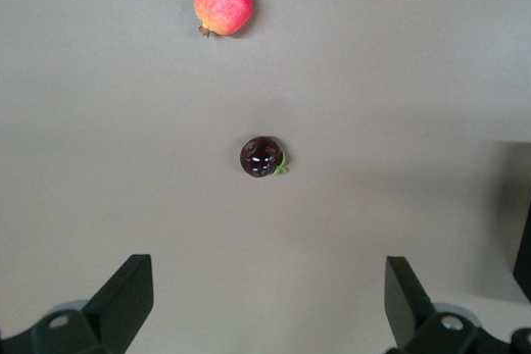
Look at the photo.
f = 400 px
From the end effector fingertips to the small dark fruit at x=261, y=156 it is 40.7 centimeters.
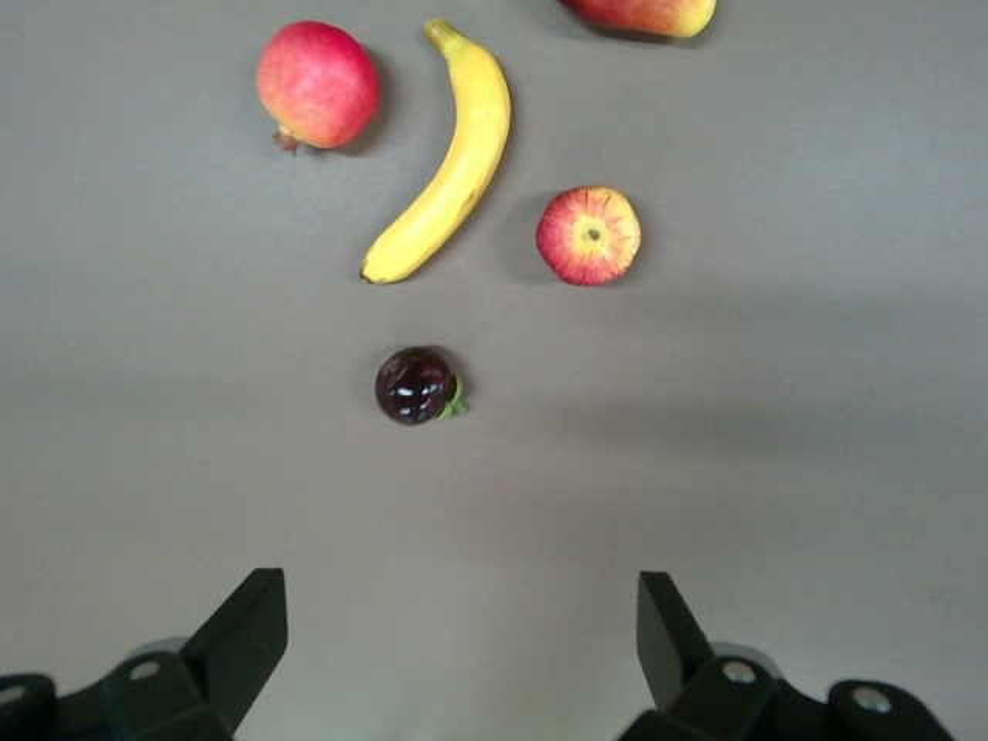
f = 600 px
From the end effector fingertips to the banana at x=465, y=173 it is 32.8 centimeters.
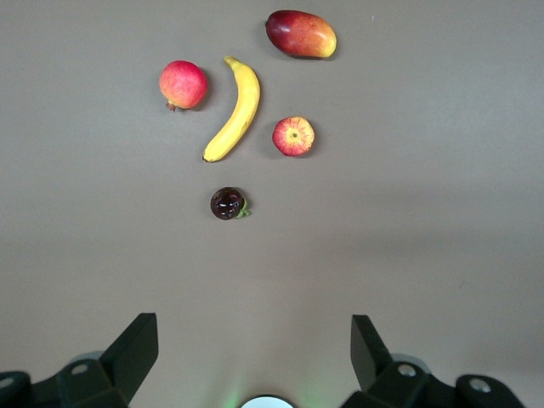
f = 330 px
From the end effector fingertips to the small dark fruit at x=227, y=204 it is 44.3 centimeters.
